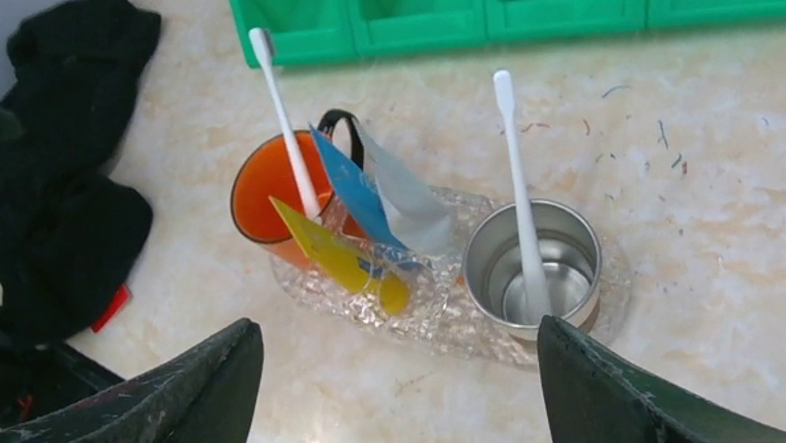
> Estimate how far the yellow toothpaste located at (334,253) sits to the left or right of the gripper tips.
left: 1.7 inches
> Suppose you drive the end effector forward by 7 inches. Would you still come up short of the yellow toothpaste located at (334,253)? Answer yes or no.
no
